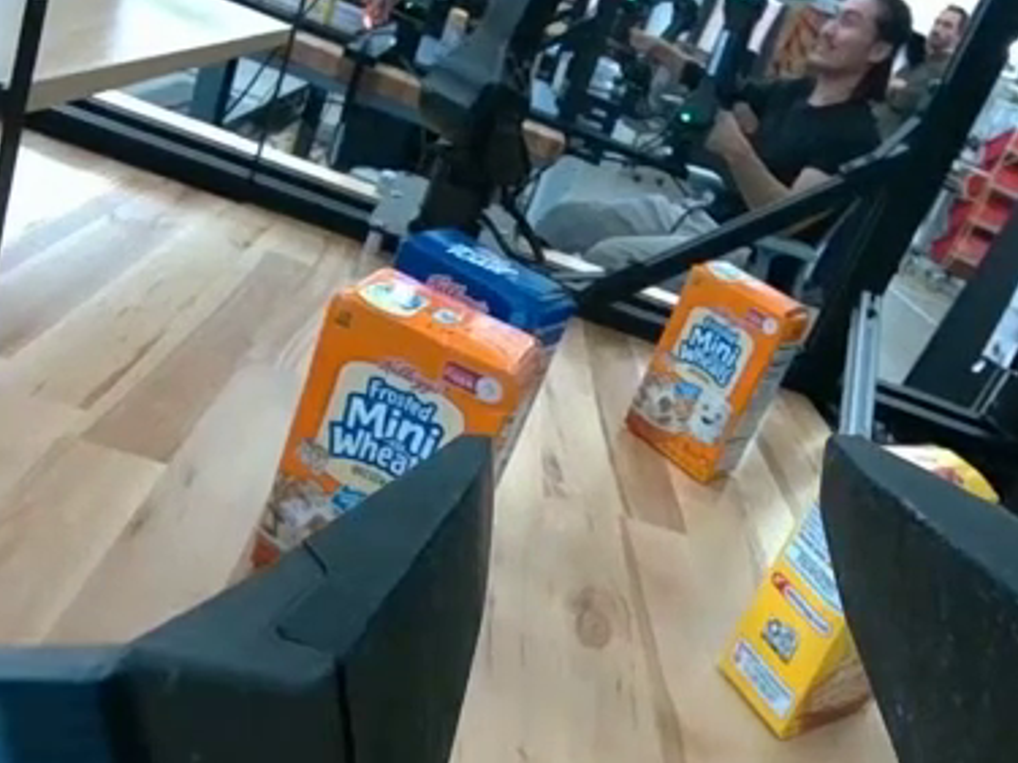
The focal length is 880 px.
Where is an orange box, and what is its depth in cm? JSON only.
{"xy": [737, 321], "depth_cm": 55.3}
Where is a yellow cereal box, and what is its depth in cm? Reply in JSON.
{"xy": [791, 666], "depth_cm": 37.2}
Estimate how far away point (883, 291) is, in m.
0.801
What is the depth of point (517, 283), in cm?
38.4
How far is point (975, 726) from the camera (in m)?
0.072
